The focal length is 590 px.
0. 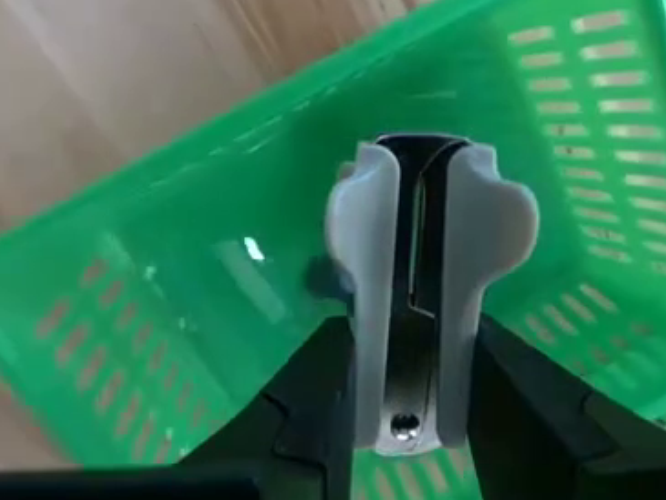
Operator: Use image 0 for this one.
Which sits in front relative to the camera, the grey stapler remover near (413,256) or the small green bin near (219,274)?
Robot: the grey stapler remover
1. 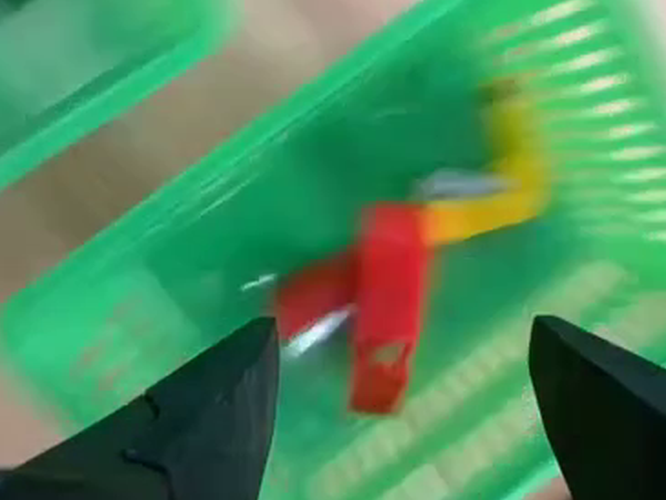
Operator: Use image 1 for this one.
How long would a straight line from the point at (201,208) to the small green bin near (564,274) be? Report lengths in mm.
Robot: about 120 mm
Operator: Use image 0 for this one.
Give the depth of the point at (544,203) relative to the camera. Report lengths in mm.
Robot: about 184 mm
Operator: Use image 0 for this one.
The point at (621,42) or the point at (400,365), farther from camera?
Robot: the point at (621,42)
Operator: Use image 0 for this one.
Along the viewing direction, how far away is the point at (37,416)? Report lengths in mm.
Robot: about 120 mm
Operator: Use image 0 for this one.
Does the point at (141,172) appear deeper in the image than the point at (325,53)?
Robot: no
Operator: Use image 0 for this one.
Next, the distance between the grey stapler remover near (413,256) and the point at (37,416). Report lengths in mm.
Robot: about 84 mm
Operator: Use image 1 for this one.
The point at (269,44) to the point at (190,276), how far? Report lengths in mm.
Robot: about 72 mm
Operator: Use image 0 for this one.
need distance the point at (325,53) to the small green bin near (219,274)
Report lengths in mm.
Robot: about 70 mm
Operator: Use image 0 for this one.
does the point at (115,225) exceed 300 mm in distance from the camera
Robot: no
